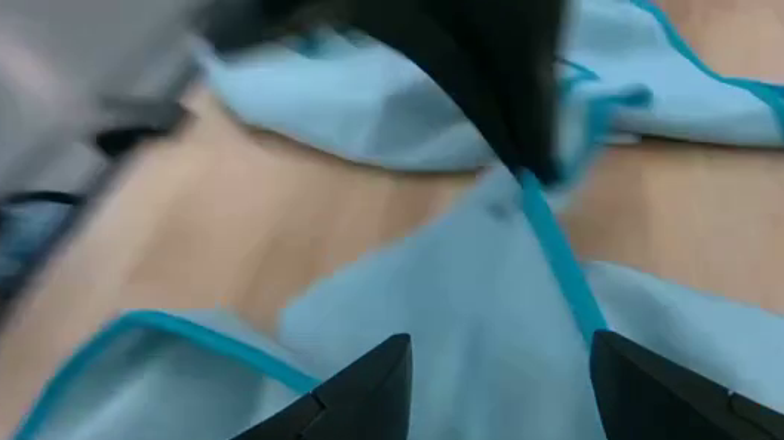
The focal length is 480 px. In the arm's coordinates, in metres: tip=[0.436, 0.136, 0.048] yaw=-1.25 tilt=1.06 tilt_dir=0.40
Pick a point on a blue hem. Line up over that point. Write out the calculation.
Blue hem: at (775, 95)
Going straight down, the gripper lands at: (511, 431)
Error right in the picture ≈ 0.133 m
Error up in the picture ≈ 0.147 m
Picture right, in the arm's axes = (cos(yaw), sin(yaw)) = (cos(-1.25), sin(-1.25)) = (0.315, -0.949)
Picture up, in the arm's axes = (-sin(yaw), cos(yaw)) = (0.949, 0.315)
Move = error right · picture right + error up · picture up = 0.133 · (0.315, -0.949) + 0.147 · (0.949, 0.315) = (0.181, -0.080) m
New position = tip + move = (0.436, 0.136) + (0.181, -0.080) = (0.617, 0.056) m
Length of the move = √(0.181² + (-0.080)²) = 0.198 m
Lined up already (within 0.02 m)? 0.198 ≥ 0.02, so no
